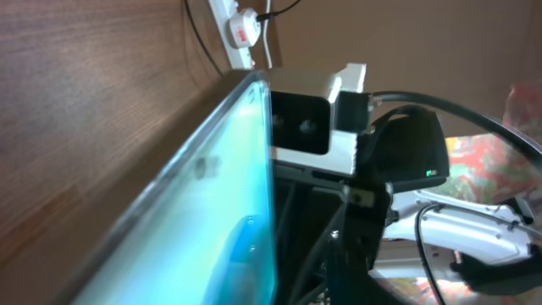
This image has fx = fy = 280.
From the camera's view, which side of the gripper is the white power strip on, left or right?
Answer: left
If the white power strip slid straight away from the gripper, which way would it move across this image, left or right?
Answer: left
